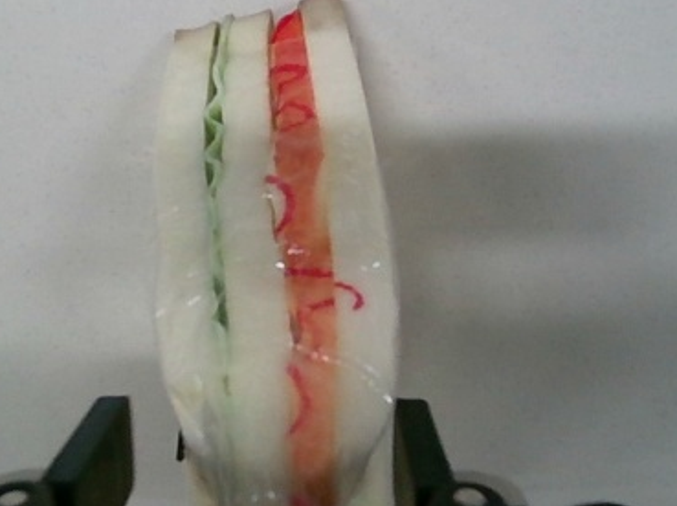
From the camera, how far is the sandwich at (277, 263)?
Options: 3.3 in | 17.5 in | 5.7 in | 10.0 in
5.7 in

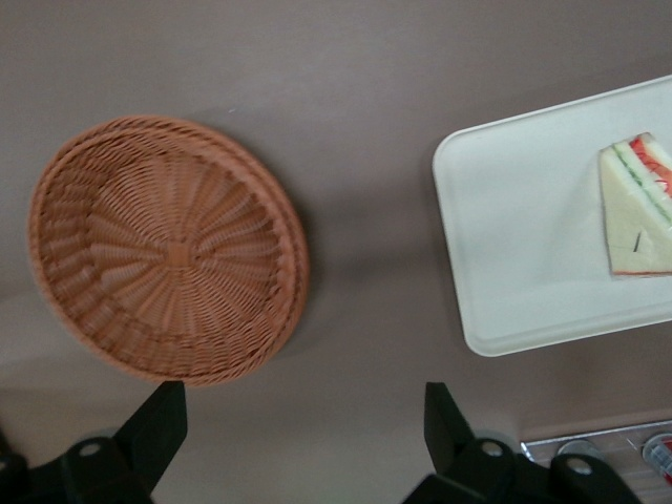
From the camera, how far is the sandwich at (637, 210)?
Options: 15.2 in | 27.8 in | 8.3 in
15.2 in

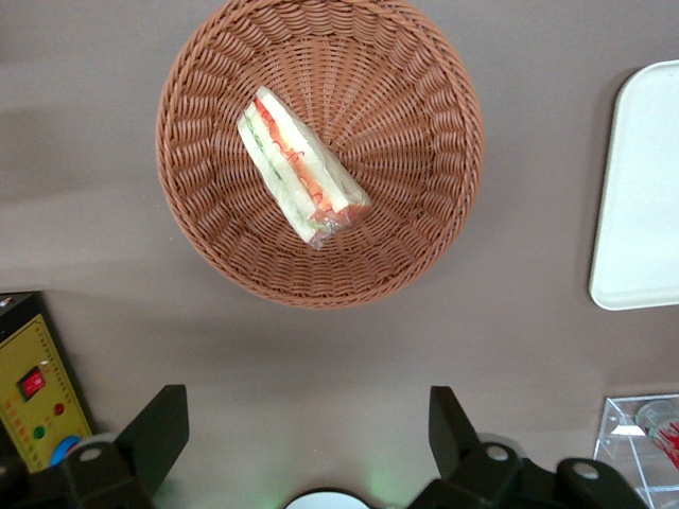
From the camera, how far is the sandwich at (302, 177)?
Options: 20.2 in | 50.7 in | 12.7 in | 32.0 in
12.7 in

